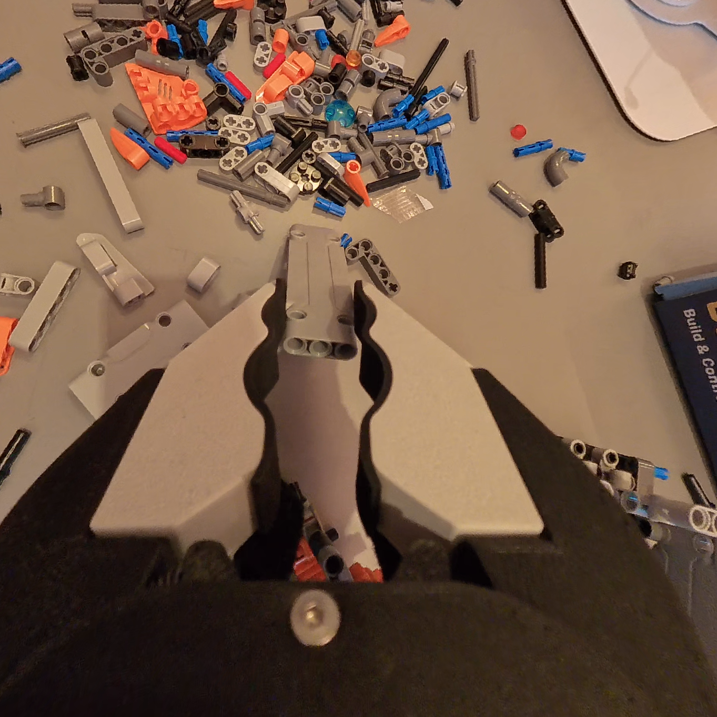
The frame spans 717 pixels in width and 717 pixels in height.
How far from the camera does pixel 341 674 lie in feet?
0.16

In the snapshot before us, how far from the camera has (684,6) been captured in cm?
28.6

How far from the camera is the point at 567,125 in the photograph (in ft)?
0.84

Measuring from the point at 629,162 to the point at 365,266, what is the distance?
0.19m

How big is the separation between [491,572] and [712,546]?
160mm

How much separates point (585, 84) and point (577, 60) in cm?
1.7

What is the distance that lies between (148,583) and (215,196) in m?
0.18

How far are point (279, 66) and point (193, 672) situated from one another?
24.5 centimetres

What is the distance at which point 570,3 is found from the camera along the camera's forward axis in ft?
0.87

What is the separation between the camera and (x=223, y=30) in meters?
0.20

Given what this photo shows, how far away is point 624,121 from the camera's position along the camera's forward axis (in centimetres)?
27.0

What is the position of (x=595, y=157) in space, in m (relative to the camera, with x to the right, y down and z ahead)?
(0.140, -0.122, 0.259)

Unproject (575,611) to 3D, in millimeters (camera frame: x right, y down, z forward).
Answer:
(27, 32, 60)

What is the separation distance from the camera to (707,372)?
235mm

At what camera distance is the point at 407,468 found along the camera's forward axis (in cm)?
7.5

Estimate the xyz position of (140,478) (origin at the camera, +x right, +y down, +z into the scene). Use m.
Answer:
(-0.036, 0.019, 0.068)

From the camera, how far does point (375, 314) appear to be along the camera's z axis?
0.377ft
